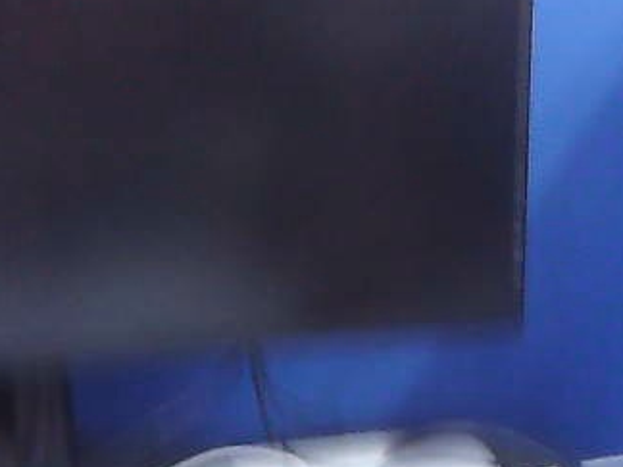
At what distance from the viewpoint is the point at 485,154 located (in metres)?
0.452

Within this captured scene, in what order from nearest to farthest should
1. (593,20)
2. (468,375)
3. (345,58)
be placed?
1. (345,58)
2. (593,20)
3. (468,375)

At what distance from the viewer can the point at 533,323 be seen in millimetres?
630

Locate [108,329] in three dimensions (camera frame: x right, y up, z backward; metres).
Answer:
(-0.107, -0.051, -0.468)

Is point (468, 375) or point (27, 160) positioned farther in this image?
point (468, 375)

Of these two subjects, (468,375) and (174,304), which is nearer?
(174,304)

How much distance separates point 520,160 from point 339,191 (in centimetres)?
9.7

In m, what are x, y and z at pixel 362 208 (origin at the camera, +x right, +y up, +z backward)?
(0.027, 0.013, -0.457)

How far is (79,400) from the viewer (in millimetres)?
626

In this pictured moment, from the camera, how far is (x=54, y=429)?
530mm

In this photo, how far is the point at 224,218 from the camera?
1.493ft

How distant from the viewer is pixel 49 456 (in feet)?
1.748

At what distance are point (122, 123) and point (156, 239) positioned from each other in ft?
0.197

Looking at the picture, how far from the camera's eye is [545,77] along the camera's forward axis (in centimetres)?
57.8

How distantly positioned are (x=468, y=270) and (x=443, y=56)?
0.113 m

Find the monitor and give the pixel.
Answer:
(131,83)

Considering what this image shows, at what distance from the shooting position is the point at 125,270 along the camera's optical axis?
460 millimetres

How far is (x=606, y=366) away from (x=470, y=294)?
226 millimetres
